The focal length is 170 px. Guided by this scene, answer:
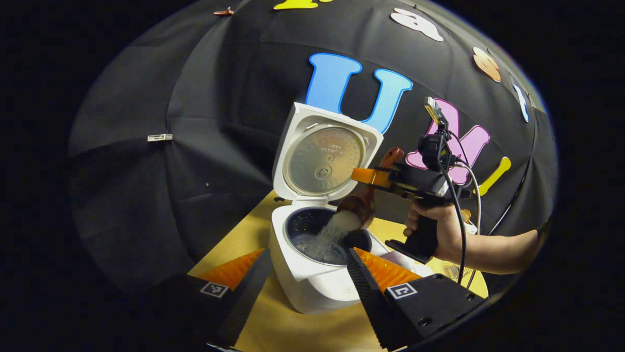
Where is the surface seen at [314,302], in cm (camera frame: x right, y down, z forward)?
(0.3, 19.4, 16.2)

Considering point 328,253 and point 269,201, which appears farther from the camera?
point 269,201

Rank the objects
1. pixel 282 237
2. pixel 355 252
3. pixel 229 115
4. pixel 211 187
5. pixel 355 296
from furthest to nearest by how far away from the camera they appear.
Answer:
pixel 211 187 → pixel 229 115 → pixel 282 237 → pixel 355 296 → pixel 355 252

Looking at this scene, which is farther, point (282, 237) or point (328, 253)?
point (328, 253)

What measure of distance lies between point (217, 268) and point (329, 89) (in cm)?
53.7

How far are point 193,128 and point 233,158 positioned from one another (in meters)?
0.222

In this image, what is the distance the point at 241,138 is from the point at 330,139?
1.313 feet

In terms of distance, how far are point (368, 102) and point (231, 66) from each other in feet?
1.642

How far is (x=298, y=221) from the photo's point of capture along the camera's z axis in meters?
0.407

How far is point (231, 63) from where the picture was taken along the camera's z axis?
1.348ft

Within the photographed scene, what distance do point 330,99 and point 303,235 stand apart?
0.466 meters

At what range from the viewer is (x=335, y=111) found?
480mm

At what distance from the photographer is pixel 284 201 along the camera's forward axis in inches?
26.64

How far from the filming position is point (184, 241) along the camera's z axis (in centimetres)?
52.5

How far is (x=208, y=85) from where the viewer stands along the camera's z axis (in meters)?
0.429

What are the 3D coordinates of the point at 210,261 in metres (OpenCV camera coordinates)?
(-0.240, 0.227, 0.286)

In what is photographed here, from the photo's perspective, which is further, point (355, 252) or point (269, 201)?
point (269, 201)

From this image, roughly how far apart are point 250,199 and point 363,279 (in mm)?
730

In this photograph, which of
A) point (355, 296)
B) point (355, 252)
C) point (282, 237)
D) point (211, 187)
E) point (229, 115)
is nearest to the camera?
point (355, 252)

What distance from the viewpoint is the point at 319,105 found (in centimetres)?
47.8

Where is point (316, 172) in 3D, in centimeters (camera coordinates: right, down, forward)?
(0.9, -0.9, 38.7)

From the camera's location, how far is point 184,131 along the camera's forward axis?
45.7 cm

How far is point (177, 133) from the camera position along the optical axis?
1.434 feet
